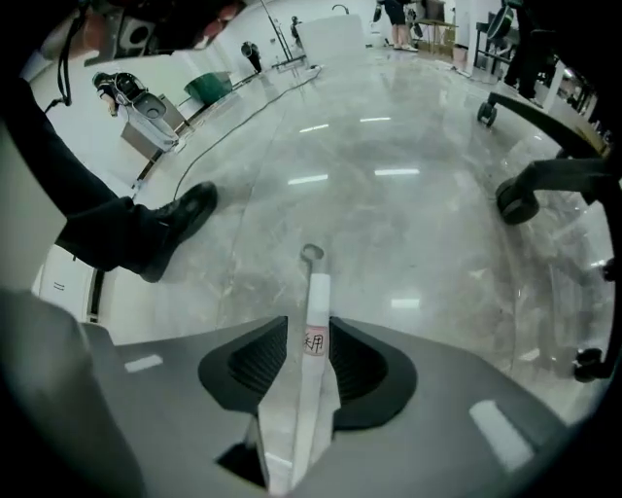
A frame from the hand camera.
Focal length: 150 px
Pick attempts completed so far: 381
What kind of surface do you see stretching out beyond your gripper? A shiny grey floor
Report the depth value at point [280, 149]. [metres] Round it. 0.33
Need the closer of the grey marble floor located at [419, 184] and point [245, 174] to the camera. grey marble floor located at [419, 184]
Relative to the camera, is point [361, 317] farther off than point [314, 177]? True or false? false
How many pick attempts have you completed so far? I have completed 381 pick attempts so far.
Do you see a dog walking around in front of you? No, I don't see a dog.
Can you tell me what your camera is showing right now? My gripper is holding a metal wrench-like tool with a white label in a bright room, with a person's dark shoe to the left, wheeled chair legs to the right and people in the background.
